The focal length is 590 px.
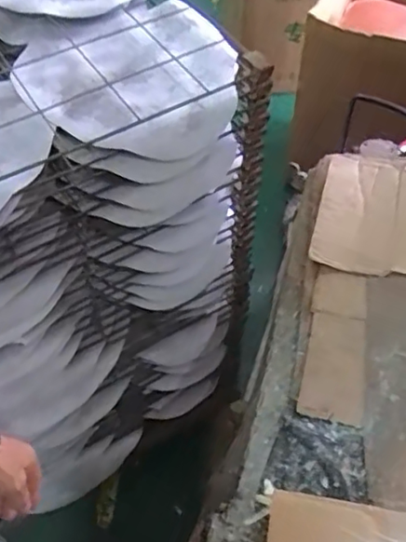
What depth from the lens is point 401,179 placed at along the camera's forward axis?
0.995 m

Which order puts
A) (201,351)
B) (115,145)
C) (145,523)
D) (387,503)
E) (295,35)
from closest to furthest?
(387,503)
(115,145)
(201,351)
(145,523)
(295,35)

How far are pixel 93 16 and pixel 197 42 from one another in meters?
0.188

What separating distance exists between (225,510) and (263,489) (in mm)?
52

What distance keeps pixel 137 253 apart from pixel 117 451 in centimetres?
60.9

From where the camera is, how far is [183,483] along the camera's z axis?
1.407 m

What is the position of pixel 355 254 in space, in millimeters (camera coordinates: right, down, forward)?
(231, -24, 899)

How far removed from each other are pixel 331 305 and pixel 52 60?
0.544m

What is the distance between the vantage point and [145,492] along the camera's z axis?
1410mm

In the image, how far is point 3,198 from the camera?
702 millimetres

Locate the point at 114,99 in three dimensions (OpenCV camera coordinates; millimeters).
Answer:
(-118, -227, 781)

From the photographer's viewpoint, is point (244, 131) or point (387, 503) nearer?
point (387, 503)

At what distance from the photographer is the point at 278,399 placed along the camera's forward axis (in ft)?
2.564

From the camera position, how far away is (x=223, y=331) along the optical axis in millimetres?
1199

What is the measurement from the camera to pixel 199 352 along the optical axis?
1.195 meters

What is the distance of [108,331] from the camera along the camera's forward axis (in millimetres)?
1023

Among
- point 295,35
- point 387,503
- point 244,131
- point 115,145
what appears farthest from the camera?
point 295,35

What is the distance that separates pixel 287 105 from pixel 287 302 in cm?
187.2

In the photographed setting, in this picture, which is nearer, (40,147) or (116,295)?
(40,147)

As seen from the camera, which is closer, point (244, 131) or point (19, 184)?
point (19, 184)

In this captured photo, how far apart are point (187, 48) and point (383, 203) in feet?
1.318

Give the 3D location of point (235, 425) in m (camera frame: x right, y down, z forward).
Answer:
(0.082, 0.396, 1.498)

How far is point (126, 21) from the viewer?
90.3 cm
